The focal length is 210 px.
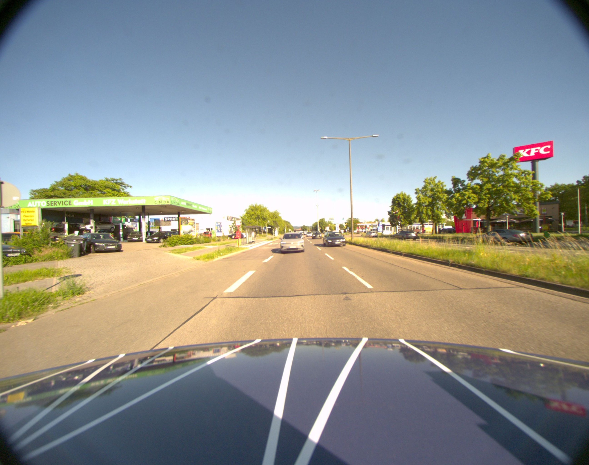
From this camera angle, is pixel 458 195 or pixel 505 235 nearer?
pixel 505 235

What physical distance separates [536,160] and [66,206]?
6755 centimetres

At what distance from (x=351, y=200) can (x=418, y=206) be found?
27683 millimetres

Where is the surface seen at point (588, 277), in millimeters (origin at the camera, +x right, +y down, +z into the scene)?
(6869, 1000, 4858)

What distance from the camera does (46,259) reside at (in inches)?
468

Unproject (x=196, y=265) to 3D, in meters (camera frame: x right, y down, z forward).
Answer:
(-5.67, 1.77, 11.88)

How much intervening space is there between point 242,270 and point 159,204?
20989 mm

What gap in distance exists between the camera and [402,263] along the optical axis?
9.53 m

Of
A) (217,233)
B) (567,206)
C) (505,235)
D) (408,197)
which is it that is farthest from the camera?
(567,206)

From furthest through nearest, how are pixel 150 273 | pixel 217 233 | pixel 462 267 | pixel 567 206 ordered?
pixel 567 206 > pixel 217 233 > pixel 150 273 > pixel 462 267

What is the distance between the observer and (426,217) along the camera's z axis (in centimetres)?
3945

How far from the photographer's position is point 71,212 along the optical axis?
1233 inches

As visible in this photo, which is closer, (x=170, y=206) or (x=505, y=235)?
(x=505, y=235)

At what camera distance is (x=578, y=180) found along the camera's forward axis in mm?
61262

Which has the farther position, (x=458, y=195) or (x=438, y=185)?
(x=438, y=185)

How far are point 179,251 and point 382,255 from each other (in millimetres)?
16926

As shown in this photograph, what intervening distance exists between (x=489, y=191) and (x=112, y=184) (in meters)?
68.2

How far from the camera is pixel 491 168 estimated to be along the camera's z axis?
28.0 metres

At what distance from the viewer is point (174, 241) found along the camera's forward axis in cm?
2329

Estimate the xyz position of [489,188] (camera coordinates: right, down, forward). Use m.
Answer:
(26.57, -6.31, 28.41)

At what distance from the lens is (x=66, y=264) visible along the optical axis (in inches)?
461

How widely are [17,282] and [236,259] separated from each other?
8.95 m

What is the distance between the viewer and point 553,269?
222 inches
